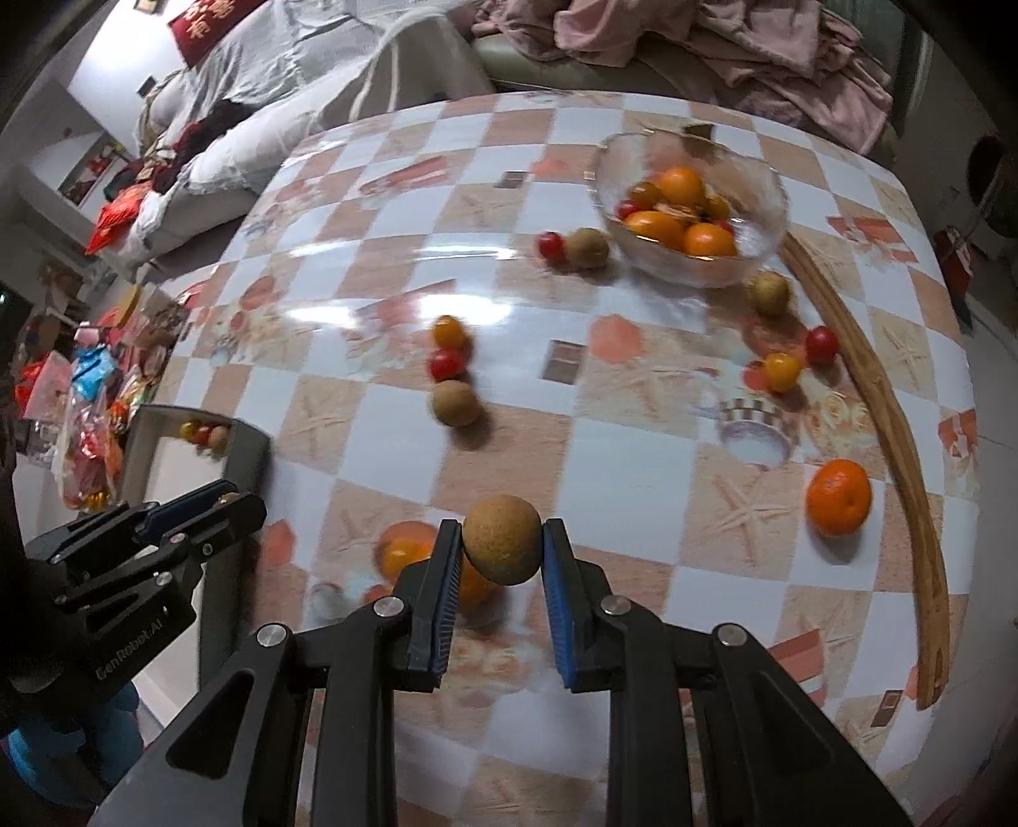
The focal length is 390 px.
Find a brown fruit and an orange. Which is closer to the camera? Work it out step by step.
Brown fruit: pixel (503, 546), depth ≈ 10.8 cm
Orange: pixel (705, 239), depth ≈ 17.7 cm
Compare the depths: 10.8 < 17.7
Closer to the camera: brown fruit
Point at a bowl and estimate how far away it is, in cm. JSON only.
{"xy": [627, 159], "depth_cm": 20.5}
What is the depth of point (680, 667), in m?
0.07
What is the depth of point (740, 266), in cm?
16.1
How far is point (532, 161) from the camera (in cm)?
27.2
